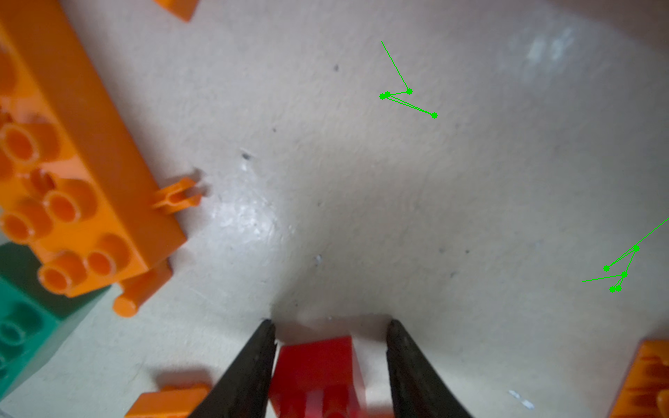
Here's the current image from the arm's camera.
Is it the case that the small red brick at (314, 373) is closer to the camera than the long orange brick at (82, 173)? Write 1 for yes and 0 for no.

0

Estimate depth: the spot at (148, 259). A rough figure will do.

about 8 cm

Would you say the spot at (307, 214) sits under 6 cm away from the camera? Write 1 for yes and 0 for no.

0

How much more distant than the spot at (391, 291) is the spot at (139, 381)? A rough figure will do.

about 2 cm

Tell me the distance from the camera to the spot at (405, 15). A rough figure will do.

about 7 cm

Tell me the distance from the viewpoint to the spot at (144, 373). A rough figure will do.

about 11 cm

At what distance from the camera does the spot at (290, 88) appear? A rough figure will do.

about 7 cm

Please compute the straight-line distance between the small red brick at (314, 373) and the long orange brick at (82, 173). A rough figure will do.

about 9 cm

